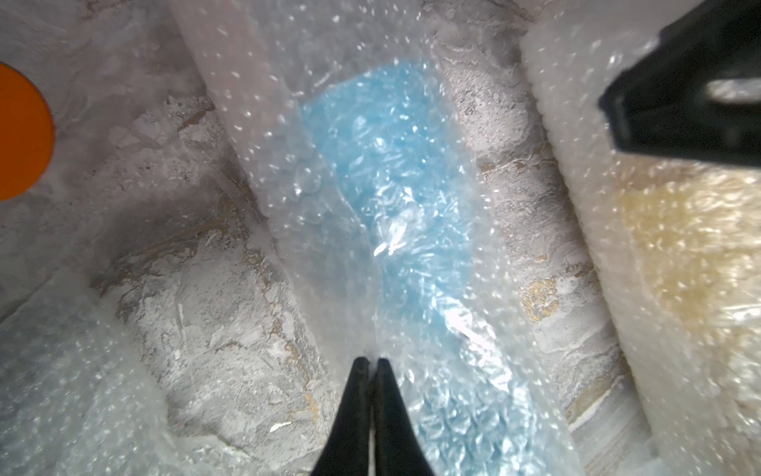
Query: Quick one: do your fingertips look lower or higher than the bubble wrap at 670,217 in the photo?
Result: In the photo, the fingertips appear lower than the bubble wrap at 670,217.
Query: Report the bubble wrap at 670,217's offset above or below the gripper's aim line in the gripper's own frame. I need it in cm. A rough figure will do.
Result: You'd move 4 centimetres up.
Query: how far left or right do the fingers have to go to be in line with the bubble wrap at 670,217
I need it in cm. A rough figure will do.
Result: Just about 13 centimetres right.
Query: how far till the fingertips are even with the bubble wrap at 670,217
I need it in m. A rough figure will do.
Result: Roughly 0.05 metres.
